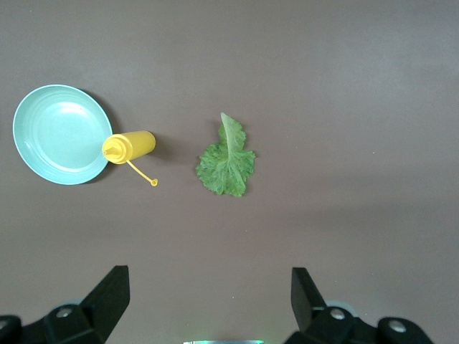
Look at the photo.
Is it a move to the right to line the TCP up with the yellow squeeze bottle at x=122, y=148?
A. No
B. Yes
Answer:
A.
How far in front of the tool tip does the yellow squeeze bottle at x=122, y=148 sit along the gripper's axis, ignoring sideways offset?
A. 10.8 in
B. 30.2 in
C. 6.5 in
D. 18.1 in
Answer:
A.
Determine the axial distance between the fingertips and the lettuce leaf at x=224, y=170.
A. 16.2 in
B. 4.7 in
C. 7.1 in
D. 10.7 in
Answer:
A.
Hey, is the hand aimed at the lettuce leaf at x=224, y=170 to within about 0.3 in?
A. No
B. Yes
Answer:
A.
